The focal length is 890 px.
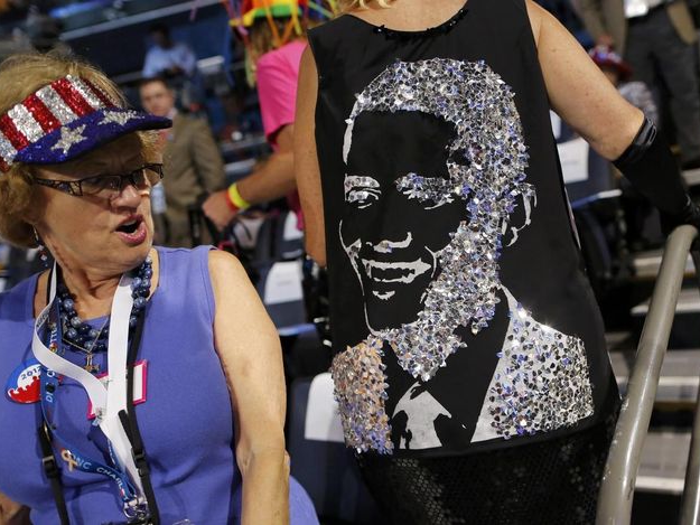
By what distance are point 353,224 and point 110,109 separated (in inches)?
17.2

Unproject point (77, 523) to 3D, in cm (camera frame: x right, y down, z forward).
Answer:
(-44, 42, 144)

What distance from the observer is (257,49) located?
2446mm

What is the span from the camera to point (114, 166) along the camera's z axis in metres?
1.44

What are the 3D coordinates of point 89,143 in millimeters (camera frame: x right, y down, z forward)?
(-399, -181, 1355)

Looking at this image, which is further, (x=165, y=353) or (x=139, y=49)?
(x=139, y=49)

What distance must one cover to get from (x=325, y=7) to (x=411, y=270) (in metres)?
1.31

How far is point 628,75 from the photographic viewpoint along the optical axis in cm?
477

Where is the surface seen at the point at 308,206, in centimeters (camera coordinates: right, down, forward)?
(-7, -10, 157)

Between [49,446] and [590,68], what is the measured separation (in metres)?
1.04

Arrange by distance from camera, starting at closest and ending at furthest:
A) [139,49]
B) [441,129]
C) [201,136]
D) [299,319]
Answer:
[441,129] → [299,319] → [201,136] → [139,49]

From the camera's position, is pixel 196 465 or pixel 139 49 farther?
pixel 139 49

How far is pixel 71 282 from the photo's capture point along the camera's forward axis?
1512 mm

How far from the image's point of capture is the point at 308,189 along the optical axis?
61.6 inches

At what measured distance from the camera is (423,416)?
1.37m

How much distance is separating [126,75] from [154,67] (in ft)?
7.13

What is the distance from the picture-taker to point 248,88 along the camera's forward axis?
323 inches

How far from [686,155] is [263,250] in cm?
232

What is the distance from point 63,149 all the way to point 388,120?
0.50m

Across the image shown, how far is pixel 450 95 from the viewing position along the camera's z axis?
137cm

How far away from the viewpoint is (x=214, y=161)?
20.0 feet

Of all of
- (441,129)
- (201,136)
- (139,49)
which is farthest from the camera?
(139,49)

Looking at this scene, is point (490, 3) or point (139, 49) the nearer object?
point (490, 3)
